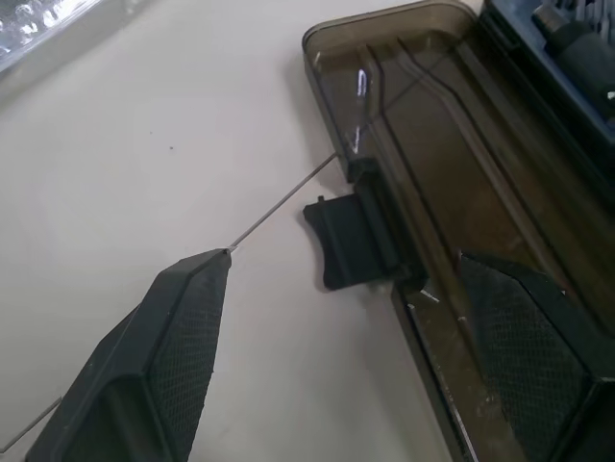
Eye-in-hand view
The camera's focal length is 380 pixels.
Quick one: the spot at pixel x=191, y=371 or the spot at pixel x=503, y=192, which is farther out from the camera?

the spot at pixel x=503, y=192

Estimate depth: the spot at pixel x=398, y=269. Roughly is fine.

about 0.14 m

Find the depth of the spot at pixel x=514, y=278. Roughly is fine.

about 0.08 m

Depth reading at the spot at pixel x=443, y=254? Roughly is fine.

about 0.14 m

